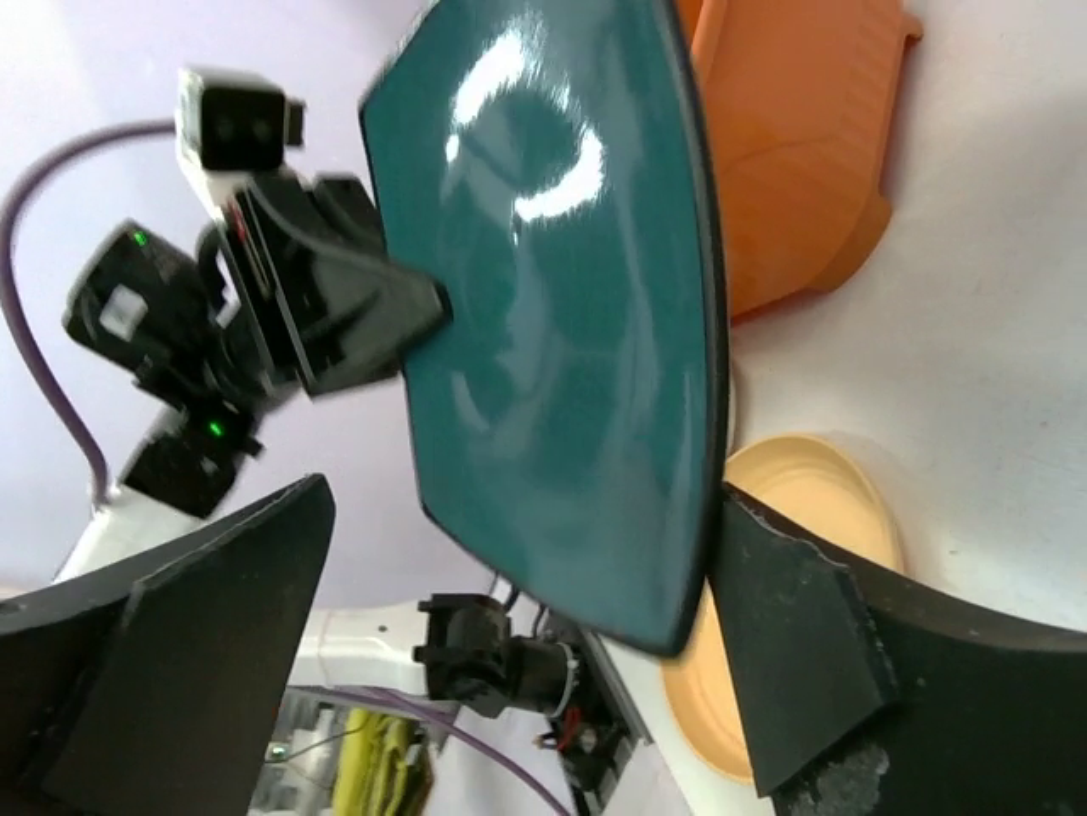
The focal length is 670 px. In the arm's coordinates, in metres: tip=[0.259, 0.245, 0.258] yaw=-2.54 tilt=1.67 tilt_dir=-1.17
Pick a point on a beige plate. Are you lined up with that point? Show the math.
Beige plate: at (799, 475)
Going straight down, the gripper lands at: (617, 528)
Gap right in the image ≈ -0.086 m (measured parallel to the ground, though from here the point appears right of the landing spot)
Gap up in the image ≈ 0.198 m
Image right, in the arm's axes = (cos(yaw), sin(yaw)) = (cos(-2.54), sin(-2.54)) = (-0.824, -0.566)
Image up, in the arm's axes = (-sin(yaw), cos(yaw)) = (0.566, -0.824)
Move = gap right × image right + gap up × image up = -0.086 × (-0.824, -0.566) + 0.198 × (0.566, -0.824) = (0.183, -0.114) m
Target = tip + move = (0.259, 0.245) + (0.183, -0.114) = (0.442, 0.131) m
Distance to move = √(0.183² + (-0.114)²) = 0.216 m
Lined up (within 0.02 m)? 0.216 ≥ 0.02, so no
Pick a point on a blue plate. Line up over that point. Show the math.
Blue plate: at (571, 213)
Going straight down, the gripper lands at: (617, 528)
Gap right in the image ≈ 0.046 m (measured parallel to the ground, though from here the point appears left of the landing spot)
Gap up in the image ≈ 0.048 m
Image right, in the arm's axes = (cos(yaw), sin(yaw)) = (cos(-2.54), sin(-2.54)) = (-0.824, -0.566)
Image up, in the arm's axes = (-sin(yaw), cos(yaw)) = (0.566, -0.824)
Move = gap right × image right + gap up × image up = 0.046 × (-0.824, -0.566) + 0.048 × (0.566, -0.824) = (-0.011, -0.066) m
Target = tip + move = (0.259, 0.245) + (-0.011, -0.066) = (0.248, 0.179) m
Distance to move = √((-0.011)² + (-0.066)²) = 0.067 m
Lined up before moving (within 0.02 m)? 0.067 ≥ 0.02, so no
